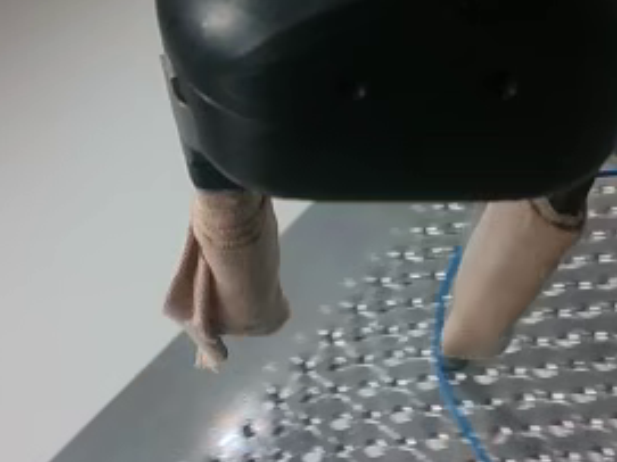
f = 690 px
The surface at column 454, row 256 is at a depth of 36 centimetres.
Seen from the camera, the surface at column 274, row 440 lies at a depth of 31 centimetres.
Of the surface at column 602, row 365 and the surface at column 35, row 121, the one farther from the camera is the surface at column 35, row 121.
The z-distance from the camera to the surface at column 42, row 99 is 45 centimetres.
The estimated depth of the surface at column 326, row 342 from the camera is 34 centimetres.
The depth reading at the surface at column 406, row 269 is 36 centimetres.
